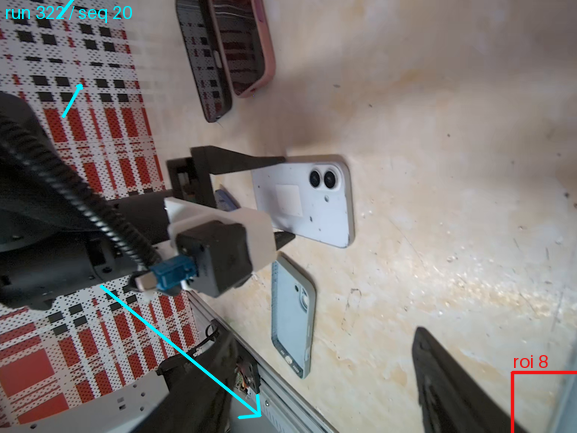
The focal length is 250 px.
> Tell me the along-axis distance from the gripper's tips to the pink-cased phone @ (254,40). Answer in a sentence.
Only counting the approach direction, the pink-cased phone @ (254,40) is forward of the fingertip plane by 0.211 m.
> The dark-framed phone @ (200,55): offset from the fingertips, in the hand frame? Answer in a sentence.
The move that takes the tool tip to the dark-framed phone @ (200,55), in its own frame, is 0.149 m left, 0.102 m up and 0.302 m forward.
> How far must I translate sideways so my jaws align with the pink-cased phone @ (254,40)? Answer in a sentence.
Centering the tool tip on the pink-cased phone @ (254,40) calls for a sideways translation of 0.059 m left.
